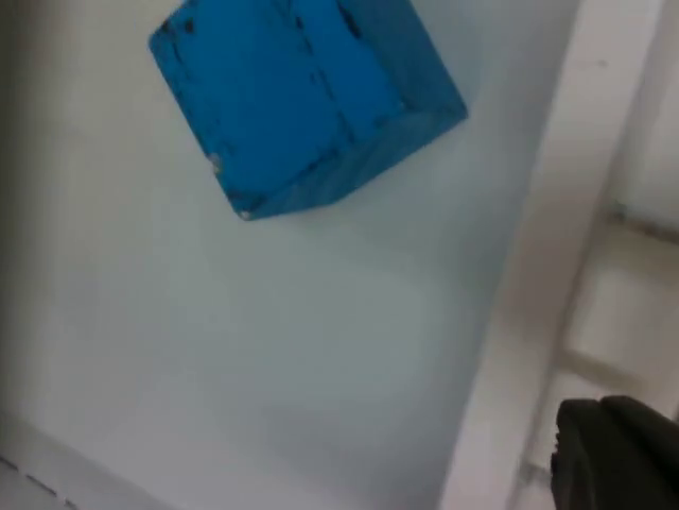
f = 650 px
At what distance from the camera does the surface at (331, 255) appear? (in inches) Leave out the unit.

8.7

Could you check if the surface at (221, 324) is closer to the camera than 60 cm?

Yes.

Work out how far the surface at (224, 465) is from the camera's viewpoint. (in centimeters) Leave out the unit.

25.9

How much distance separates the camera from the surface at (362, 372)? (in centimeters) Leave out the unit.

21.7

